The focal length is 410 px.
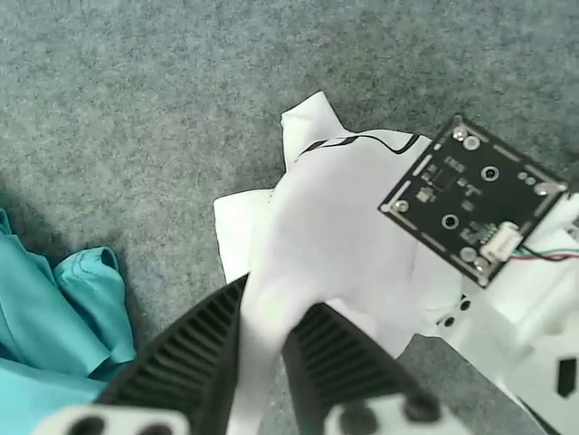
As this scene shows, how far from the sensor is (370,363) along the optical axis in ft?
0.30

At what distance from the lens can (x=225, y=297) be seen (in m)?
0.12

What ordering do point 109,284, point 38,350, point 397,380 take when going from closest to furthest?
point 397,380, point 38,350, point 109,284

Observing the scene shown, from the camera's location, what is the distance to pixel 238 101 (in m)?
0.27

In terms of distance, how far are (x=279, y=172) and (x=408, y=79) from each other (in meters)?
0.10

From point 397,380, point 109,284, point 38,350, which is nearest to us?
point 397,380

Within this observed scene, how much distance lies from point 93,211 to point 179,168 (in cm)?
6.2

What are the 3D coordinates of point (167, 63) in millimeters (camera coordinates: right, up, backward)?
(-79, 101, -268)

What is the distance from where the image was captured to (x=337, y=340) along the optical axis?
0.10 m

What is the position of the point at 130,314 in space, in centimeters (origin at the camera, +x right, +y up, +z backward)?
(-10.2, -6.2, -26.5)

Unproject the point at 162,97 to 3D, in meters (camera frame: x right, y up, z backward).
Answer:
(-0.082, 0.079, -0.268)

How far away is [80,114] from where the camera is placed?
268 mm

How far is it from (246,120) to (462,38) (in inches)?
5.86

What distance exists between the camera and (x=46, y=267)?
0.24 metres

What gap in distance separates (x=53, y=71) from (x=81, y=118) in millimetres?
37

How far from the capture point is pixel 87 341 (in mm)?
225

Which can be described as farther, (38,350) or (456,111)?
(456,111)

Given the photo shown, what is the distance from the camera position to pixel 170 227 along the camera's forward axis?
26.5 cm

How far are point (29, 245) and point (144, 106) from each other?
11.7cm

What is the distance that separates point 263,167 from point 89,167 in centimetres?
11.4

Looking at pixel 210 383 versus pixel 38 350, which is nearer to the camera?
pixel 210 383

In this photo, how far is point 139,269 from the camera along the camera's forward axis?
0.870ft
